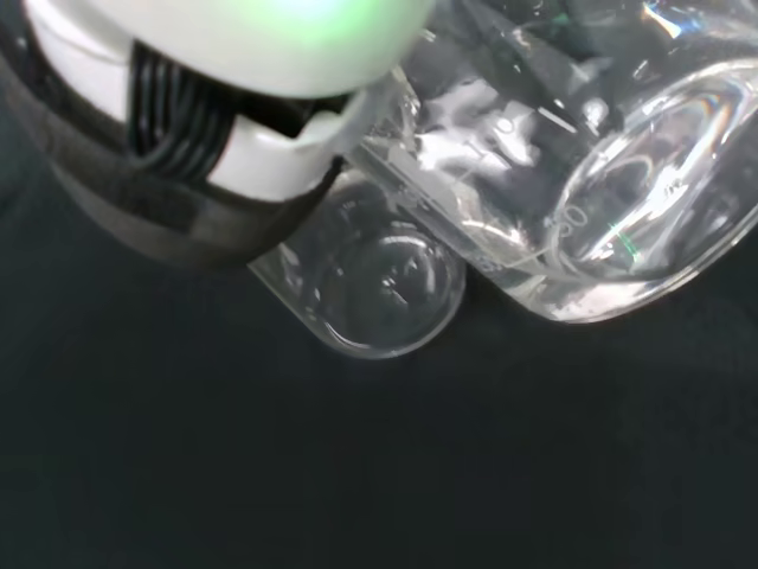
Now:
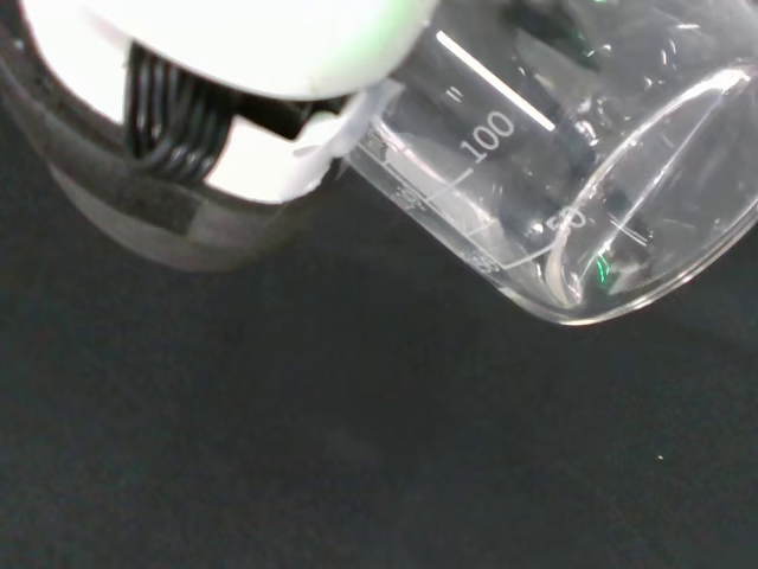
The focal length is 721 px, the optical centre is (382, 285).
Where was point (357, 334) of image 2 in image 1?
[492, 481]
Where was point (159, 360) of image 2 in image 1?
[293, 538]
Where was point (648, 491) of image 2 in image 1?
out of view
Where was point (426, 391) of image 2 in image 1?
[583, 537]
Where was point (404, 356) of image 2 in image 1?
[549, 498]
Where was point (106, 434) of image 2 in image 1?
out of view
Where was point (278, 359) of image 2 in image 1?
[412, 521]
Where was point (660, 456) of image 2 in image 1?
out of view
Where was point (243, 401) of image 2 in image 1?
out of view
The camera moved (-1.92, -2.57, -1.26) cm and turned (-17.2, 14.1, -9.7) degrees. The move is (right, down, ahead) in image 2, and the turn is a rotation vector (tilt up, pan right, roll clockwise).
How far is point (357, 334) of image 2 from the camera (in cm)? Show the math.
Same point in image 1: (492, 481)
Lens distortion: small
With the camera's turn undone = (492, 481) rotated by (17.2, -14.1, 9.7) degrees = (297, 260)
Parallax in y = 260 - 334 = -74 px
Pixels from centre = 260 - 285 = -25 px
Depth = (focal length × move down - pixels from centre × move ahead) / parallax = (721 × (-2.57) - (-25) × (-1.26)) / (-74) = (-1852.97 - 31.5) / (-74) = -1884.47 / (-74) = 25.5 cm
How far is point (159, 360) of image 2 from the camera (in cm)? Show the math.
Same point in image 1: (293, 538)
Lens distortion: small
With the camera's turn undone = (293, 538) rotated by (17.2, -14.1, 9.7) degrees = (89, 287)
Parallax in y = 287 - 360 = -73 px
Pixels from centre = 287 - 285 = 2 px
Depth = (focal length × move down - pixels from centre × move ahead) / parallax = (721 × (-2.57) - 2 × (-1.26)) / (-73) = (-1852.97 - (-2.52)) / (-73) = -1850.45 / (-73) = 25.3 cm
